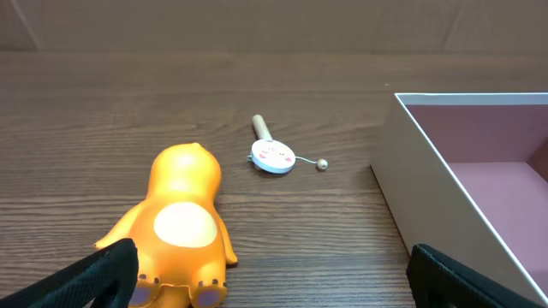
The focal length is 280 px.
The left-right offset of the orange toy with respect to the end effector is 60 millimetres left.
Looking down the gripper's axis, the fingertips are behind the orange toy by 60 millimetres.
